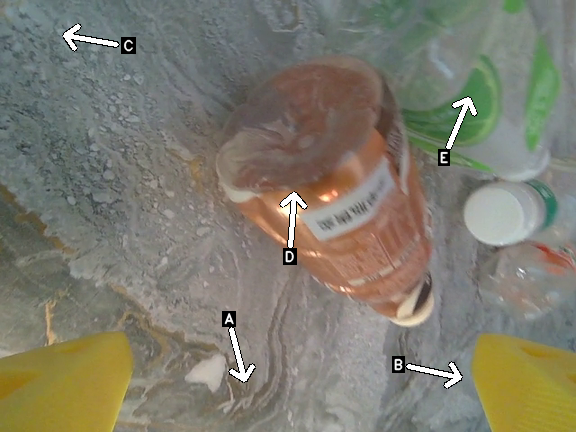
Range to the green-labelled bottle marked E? 12.3cm
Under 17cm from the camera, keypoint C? Yes
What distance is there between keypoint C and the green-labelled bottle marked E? 12.8cm
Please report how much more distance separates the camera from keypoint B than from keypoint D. 27.3cm
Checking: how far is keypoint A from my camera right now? 18.0cm
